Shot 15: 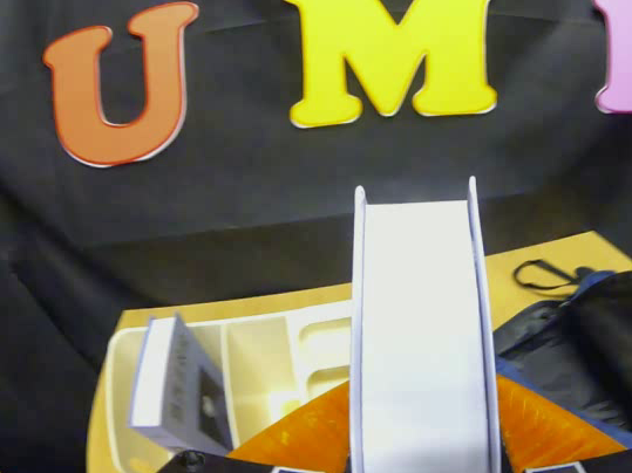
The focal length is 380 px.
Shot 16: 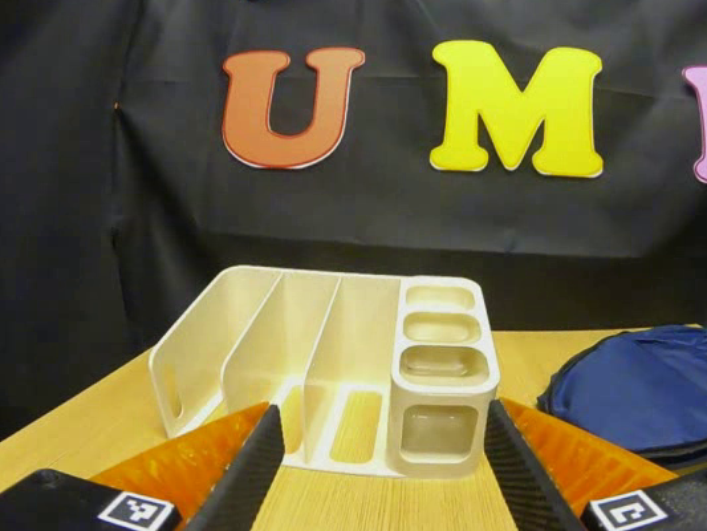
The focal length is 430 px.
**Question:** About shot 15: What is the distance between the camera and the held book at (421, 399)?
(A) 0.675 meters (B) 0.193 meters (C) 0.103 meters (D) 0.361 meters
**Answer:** C

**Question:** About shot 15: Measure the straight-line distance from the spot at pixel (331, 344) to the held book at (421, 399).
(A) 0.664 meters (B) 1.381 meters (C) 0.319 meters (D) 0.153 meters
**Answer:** C

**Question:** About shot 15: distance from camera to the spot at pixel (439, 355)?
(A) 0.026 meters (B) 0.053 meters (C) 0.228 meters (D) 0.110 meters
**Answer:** D

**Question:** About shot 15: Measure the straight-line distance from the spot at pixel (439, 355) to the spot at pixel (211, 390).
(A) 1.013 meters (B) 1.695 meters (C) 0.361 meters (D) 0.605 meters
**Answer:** C

